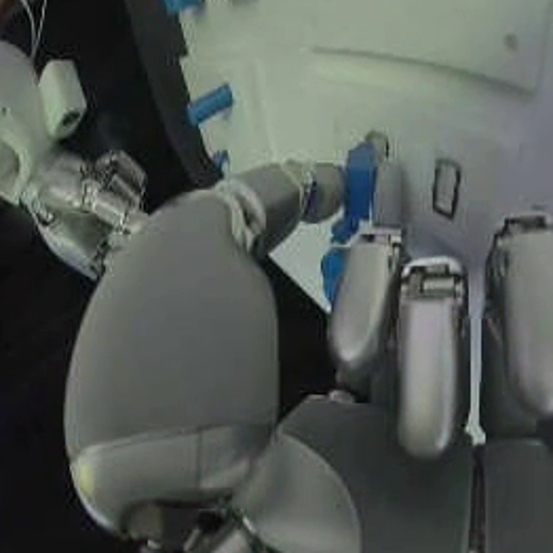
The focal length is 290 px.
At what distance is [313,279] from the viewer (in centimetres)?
29.2

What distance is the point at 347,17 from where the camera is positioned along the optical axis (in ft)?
0.322

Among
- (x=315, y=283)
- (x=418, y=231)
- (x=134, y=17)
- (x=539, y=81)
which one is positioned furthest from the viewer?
(x=134, y=17)

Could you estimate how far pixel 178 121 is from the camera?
0.435 m

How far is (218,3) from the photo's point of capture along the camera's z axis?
0.585 feet

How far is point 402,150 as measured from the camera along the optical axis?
114 mm

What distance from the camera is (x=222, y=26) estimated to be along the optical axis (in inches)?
7.45

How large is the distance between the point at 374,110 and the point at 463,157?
0.148ft

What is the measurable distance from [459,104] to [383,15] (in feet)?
0.132

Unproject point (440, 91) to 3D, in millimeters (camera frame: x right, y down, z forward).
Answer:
(60, -55, 86)

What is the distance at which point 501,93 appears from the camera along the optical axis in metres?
0.067

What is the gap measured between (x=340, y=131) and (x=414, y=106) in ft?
0.161

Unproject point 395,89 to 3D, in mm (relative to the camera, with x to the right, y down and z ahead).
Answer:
(49, -62, 102)

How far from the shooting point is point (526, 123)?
0.213 feet

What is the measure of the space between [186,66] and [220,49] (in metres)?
0.080

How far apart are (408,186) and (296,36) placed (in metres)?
0.089

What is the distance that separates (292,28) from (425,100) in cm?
8.4

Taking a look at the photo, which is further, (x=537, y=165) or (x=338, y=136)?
(x=338, y=136)

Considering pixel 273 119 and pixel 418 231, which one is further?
pixel 273 119

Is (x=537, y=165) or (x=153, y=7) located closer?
(x=537, y=165)

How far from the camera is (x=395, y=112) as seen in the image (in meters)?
0.107

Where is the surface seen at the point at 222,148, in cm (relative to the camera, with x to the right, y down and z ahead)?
(-5.7, -10.3, 28.0)

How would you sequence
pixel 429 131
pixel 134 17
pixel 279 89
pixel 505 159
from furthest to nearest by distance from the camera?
1. pixel 134 17
2. pixel 279 89
3. pixel 429 131
4. pixel 505 159
